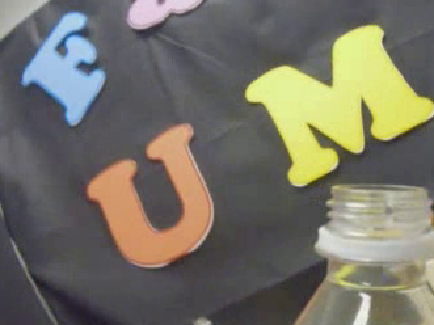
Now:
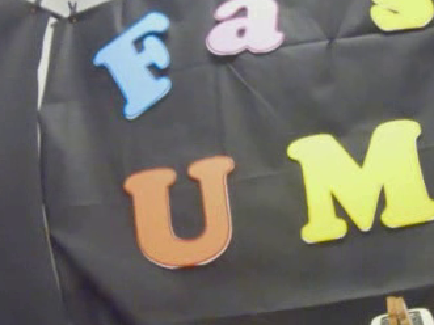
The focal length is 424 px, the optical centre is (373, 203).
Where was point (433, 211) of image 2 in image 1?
[427, 109]
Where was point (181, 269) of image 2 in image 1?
[173, 263]
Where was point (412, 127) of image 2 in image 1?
[373, 31]
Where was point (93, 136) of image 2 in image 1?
[44, 157]
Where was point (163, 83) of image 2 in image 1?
[96, 76]
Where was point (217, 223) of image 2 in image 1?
[194, 199]
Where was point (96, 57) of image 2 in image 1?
[23, 77]
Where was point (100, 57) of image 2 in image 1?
[27, 75]
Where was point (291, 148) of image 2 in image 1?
[249, 92]
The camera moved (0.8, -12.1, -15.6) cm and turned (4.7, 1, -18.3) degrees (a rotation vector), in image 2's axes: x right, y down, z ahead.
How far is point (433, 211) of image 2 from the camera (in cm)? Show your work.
Match in image 1: (427, 109)
Lens distortion: too large to triangulate
Depth by eye ≈ 100.9 cm
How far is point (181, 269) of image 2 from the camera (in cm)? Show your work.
Match in image 1: (173, 263)
Lens distortion: too large to triangulate
Depth by eye ≈ 94.8 cm
